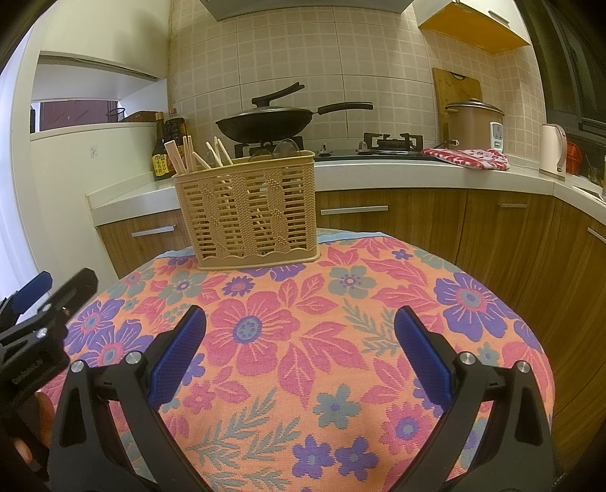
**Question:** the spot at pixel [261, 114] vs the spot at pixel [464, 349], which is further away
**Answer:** The spot at pixel [261, 114]

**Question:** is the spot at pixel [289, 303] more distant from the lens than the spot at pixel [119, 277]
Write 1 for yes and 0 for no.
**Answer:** 0

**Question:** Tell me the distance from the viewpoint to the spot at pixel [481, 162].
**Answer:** Roughly 39.5 cm

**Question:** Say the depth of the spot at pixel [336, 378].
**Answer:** Roughly 16.4 cm

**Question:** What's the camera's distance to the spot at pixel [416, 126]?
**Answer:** Roughly 89.5 cm

